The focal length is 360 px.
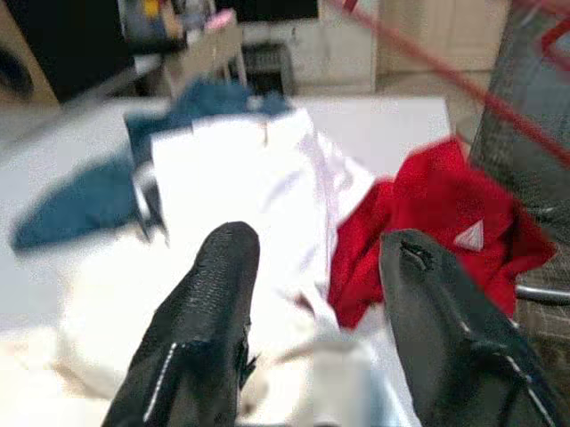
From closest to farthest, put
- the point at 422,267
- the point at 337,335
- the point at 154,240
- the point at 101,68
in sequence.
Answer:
the point at 422,267 → the point at 337,335 → the point at 154,240 → the point at 101,68

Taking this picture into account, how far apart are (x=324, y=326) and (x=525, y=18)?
54.7 centimetres

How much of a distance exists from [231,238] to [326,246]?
0.645 ft

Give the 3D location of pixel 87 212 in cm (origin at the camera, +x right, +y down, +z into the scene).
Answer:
(-23.7, -0.4, 43.2)

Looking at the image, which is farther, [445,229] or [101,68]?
[101,68]

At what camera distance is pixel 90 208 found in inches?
17.11

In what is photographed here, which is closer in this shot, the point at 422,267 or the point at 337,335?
the point at 422,267

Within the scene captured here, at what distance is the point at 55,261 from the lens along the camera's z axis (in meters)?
0.396

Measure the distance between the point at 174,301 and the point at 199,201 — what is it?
0.701ft

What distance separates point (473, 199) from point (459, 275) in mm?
215

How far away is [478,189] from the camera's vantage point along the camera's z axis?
0.257 meters

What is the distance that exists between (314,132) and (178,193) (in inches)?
5.59

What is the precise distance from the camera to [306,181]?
0.281 metres

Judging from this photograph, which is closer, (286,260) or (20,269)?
(286,260)

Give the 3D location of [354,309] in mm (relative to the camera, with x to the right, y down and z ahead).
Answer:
(55, 75, 288)

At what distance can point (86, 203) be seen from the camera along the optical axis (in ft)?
1.446

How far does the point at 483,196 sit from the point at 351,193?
0.118 m

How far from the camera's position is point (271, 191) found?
0.260 meters

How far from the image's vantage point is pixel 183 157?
331 mm

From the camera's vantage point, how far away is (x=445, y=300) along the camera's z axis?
0.216 feet

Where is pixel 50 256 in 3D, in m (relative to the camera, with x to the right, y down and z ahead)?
(-0.264, 0.046, 0.405)

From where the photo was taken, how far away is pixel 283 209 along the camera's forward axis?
0.267 m

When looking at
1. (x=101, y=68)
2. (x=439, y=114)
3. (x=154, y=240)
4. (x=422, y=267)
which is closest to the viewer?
(x=422, y=267)
